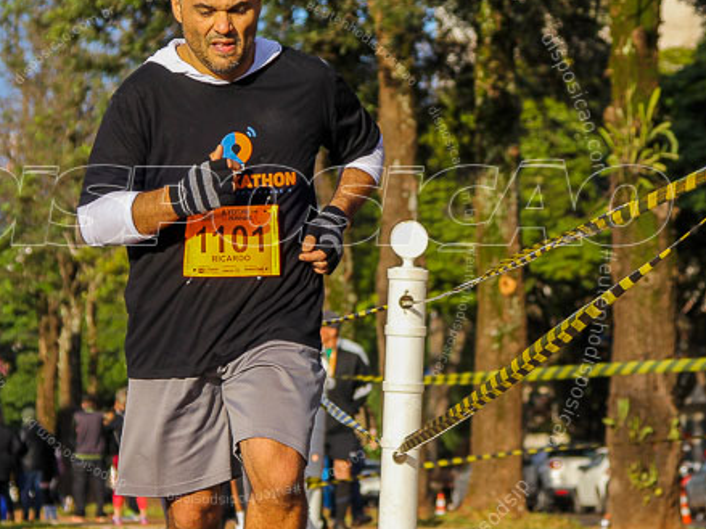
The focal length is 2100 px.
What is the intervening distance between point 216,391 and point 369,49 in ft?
62.7

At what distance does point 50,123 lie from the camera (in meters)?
34.7

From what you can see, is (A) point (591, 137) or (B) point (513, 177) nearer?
(A) point (591, 137)

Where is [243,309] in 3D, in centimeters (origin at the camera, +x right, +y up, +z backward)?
(-32, -13, -620)

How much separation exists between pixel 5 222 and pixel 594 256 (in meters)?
12.8

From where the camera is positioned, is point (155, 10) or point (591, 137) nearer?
point (591, 137)

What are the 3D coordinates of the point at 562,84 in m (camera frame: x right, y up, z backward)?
(2.59, 2.24, -26.22)

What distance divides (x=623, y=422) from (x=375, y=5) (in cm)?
511

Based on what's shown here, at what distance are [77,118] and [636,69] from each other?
15.7m

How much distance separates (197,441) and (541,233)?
29.1 meters

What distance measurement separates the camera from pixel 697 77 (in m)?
43.8

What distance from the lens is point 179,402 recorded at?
6187mm

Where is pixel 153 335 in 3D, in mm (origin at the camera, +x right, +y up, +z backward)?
(-592, -211, -6211)

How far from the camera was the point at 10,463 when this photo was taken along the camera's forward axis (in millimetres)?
27104

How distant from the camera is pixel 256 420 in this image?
613cm

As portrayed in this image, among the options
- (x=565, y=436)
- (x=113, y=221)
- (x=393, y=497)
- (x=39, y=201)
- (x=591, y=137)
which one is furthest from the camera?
(x=565, y=436)

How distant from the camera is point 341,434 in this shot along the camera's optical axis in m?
18.1

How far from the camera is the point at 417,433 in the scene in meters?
7.66

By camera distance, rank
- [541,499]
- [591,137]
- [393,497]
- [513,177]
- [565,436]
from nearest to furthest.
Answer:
[393,497], [591,137], [513,177], [541,499], [565,436]

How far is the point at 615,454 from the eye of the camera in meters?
20.4

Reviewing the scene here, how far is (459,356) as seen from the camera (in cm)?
3697

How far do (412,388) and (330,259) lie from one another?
1.62 meters
